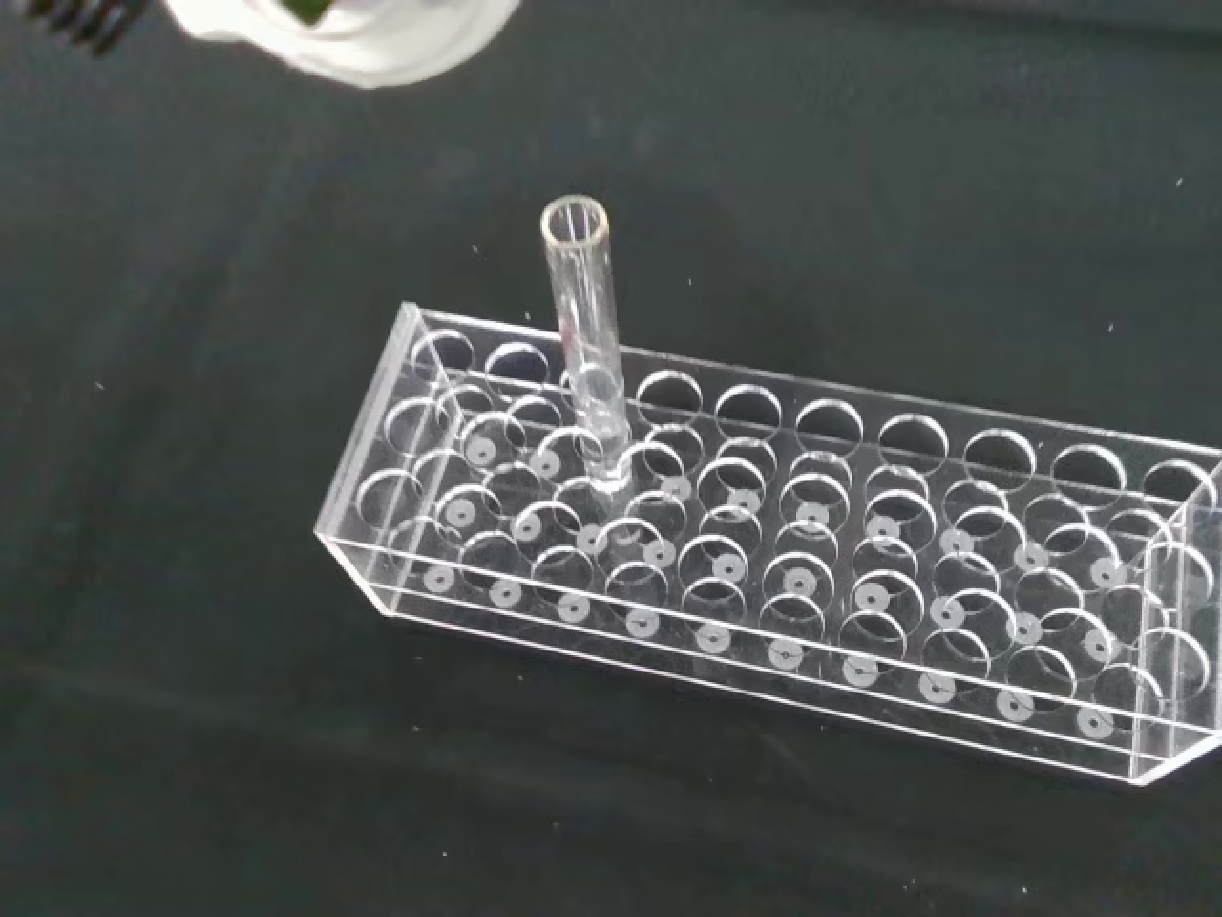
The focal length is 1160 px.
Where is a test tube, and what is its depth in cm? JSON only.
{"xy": [575, 224], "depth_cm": 28.0}
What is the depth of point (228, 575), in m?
0.404
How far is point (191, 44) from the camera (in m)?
0.514
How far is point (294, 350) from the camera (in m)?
0.442
